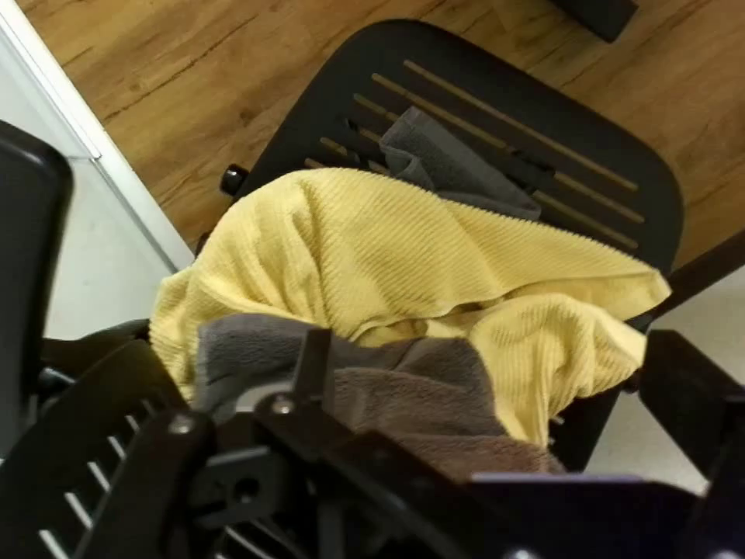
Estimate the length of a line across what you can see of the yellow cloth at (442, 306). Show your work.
Physical span: about 45.5 cm
Edges: (179, 271), (636, 332)
Span in pixels = sqrt((636 - 179)^2 + (332 - 271)^2) = 461 px
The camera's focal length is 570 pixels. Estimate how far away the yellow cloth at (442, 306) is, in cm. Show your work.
Depth = focal length * physical span / span in pixels = 570 * 45.5 / 461 = 56.3 cm
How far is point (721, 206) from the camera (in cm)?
113.6
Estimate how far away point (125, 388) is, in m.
0.423
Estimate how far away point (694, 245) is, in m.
1.145
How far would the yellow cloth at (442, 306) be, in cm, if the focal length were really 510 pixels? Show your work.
Depth = focal length * physical span / span in pixels = 510 * 45.5 / 461 = 50.3 cm
